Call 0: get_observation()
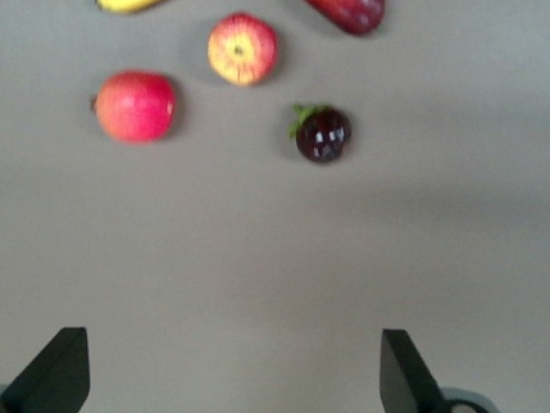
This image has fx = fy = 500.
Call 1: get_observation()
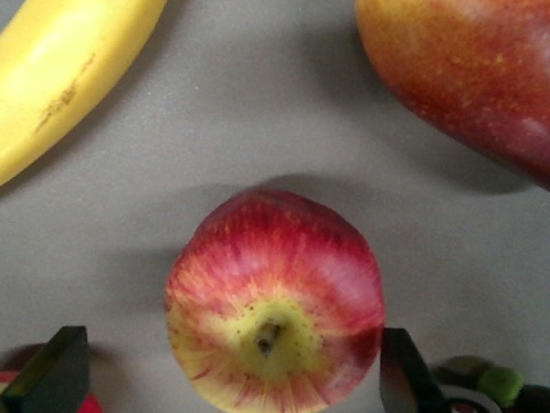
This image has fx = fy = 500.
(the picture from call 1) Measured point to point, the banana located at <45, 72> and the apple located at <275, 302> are 10 cm apart.
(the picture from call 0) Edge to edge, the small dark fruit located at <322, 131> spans 6 cm.
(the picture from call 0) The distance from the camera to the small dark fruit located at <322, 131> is 50 cm.
